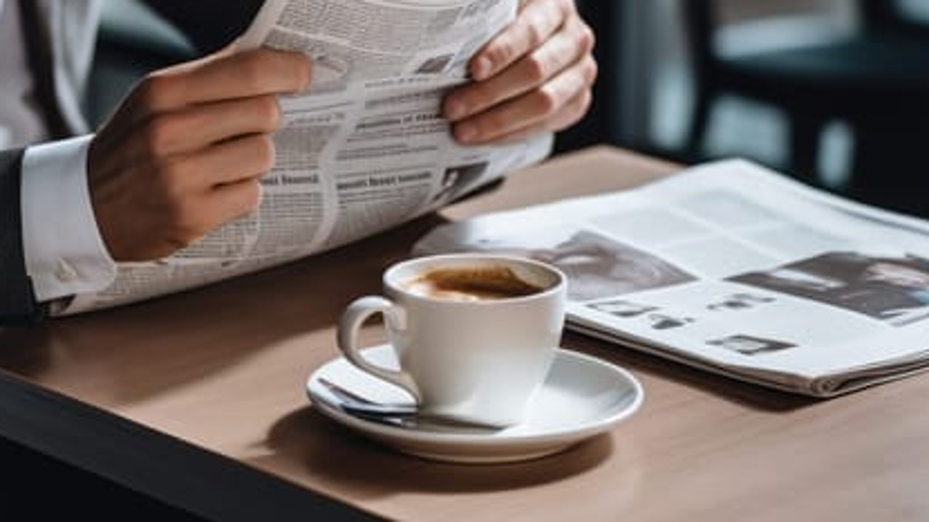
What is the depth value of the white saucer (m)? 1.52
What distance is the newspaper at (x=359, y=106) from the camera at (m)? 1.75
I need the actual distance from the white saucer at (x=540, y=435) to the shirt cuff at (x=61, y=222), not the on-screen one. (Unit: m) 0.31
